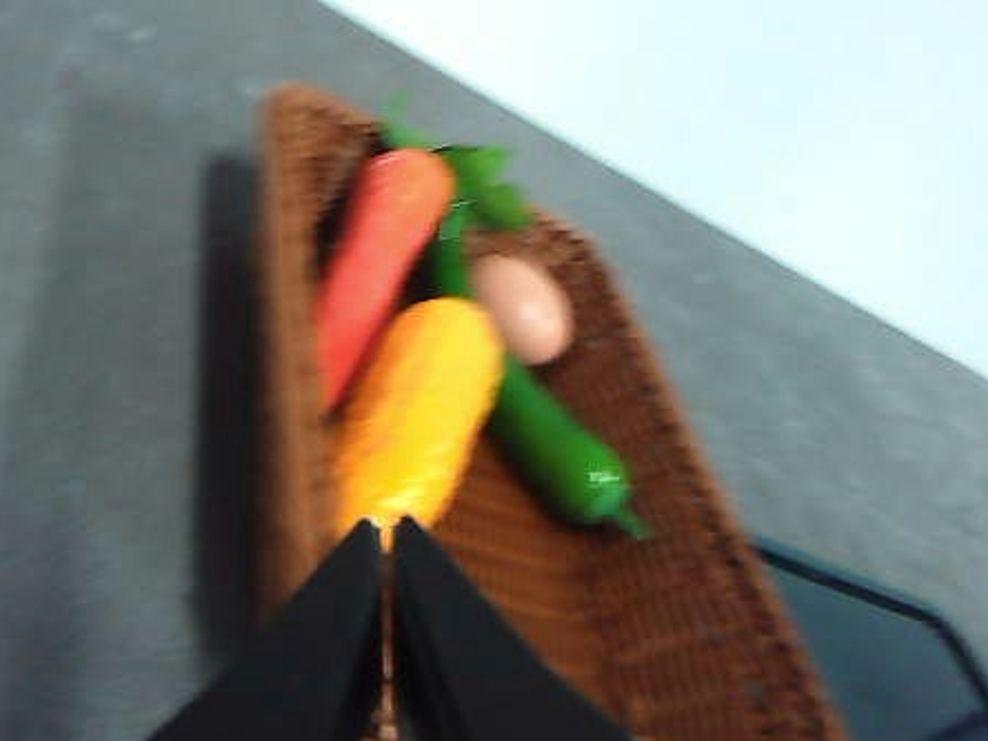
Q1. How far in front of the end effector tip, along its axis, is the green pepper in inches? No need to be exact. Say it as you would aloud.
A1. Ten inches

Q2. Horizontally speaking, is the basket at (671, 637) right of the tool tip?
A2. Yes

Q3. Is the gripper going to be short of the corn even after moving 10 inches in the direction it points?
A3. No

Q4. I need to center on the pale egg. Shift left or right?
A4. Right

